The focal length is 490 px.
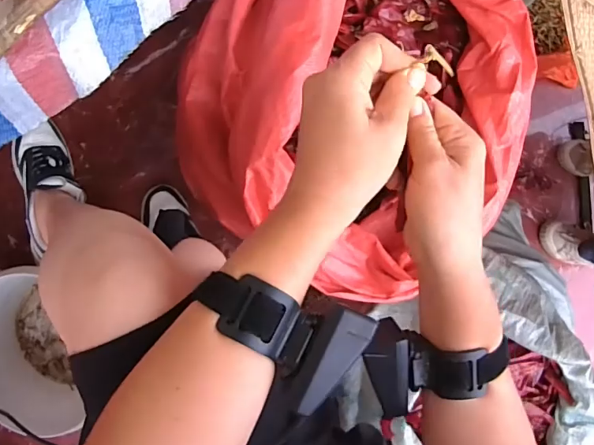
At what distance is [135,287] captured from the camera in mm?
286

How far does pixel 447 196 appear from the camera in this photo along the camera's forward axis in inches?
11.07

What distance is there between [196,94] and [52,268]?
0.32m

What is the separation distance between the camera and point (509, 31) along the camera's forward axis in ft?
1.94

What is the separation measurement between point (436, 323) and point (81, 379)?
254mm

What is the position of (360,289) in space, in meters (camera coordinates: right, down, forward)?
(0.075, 0.080, 0.578)

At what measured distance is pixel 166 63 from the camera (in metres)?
0.91

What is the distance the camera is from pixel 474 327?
288 mm

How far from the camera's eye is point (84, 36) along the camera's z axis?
46.2 cm

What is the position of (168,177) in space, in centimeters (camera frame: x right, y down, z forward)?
(-25.1, -8.6, 92.4)

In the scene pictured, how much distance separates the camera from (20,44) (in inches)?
17.05

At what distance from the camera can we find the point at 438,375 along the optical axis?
30.4 cm

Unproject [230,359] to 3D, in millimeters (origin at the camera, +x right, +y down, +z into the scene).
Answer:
(-35, 71, 245)

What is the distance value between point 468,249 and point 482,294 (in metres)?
0.03

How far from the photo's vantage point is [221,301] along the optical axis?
253 millimetres
